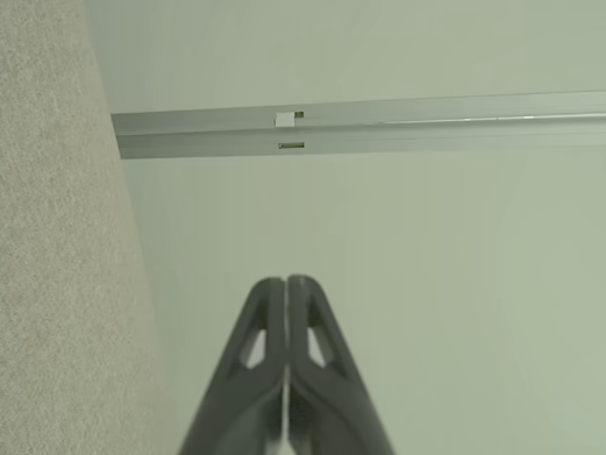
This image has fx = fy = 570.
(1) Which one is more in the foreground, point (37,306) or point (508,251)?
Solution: point (37,306)
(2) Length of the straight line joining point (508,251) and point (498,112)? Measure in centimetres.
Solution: 21.7
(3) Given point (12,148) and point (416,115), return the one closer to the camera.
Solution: point (12,148)
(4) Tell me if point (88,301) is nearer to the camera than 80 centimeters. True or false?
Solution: True.
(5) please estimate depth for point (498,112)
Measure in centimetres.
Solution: 73.7
